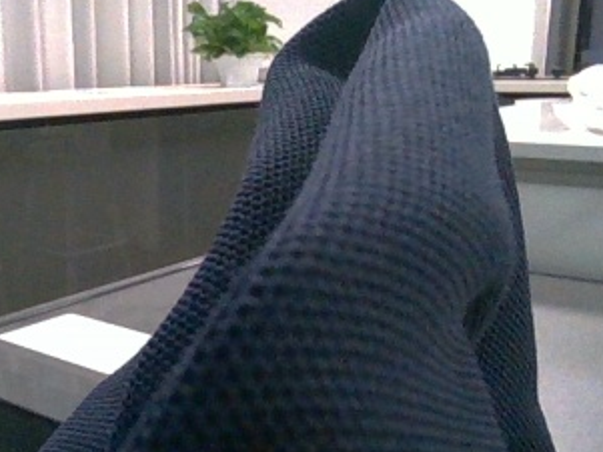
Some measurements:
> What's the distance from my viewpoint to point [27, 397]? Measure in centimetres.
About 39.7 centimetres from the camera.
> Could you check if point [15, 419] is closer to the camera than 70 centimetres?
yes
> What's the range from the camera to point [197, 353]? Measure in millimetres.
It's roughly 59 millimetres from the lens.
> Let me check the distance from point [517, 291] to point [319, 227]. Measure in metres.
approx 0.047 metres
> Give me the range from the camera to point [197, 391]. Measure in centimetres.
Roughly 5.7 centimetres.
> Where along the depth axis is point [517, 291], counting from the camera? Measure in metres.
Approximately 0.104 metres.
